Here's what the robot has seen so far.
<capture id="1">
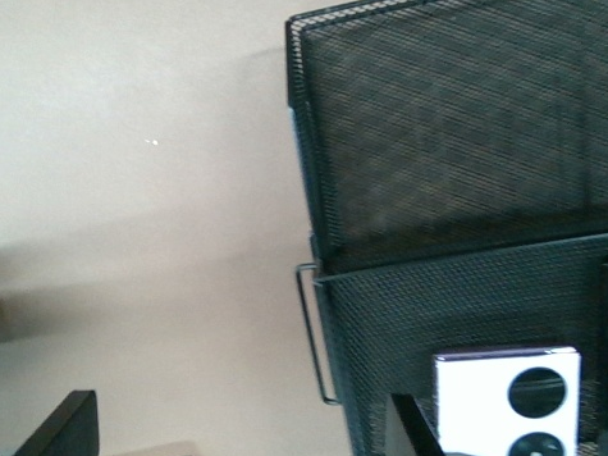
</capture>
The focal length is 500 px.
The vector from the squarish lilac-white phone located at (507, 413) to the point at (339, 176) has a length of 20 cm.
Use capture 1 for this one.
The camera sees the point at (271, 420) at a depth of 46 cm.
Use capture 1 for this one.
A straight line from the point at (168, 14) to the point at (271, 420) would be 36 cm long.
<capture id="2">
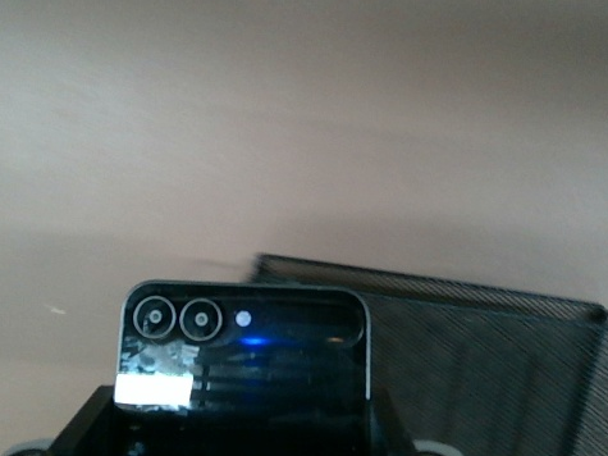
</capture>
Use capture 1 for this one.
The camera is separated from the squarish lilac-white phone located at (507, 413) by 28 cm.
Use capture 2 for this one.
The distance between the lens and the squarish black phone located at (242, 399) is 15 cm.
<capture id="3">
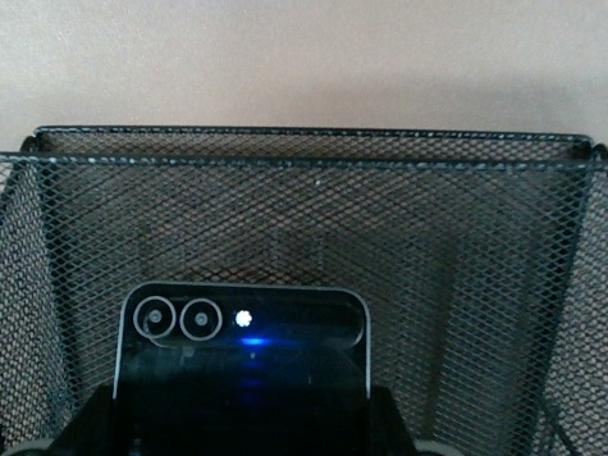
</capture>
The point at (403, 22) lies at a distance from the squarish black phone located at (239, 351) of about 14 cm.
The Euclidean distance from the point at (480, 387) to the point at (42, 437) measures 21 cm.
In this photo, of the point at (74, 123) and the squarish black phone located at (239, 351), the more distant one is the point at (74, 123).
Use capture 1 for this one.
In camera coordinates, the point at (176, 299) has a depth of 43 cm.
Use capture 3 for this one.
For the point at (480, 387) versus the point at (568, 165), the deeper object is the point at (480, 387).
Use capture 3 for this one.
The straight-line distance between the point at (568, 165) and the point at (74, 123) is 20 cm.
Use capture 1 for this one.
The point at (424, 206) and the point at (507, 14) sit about 15 cm from each other.
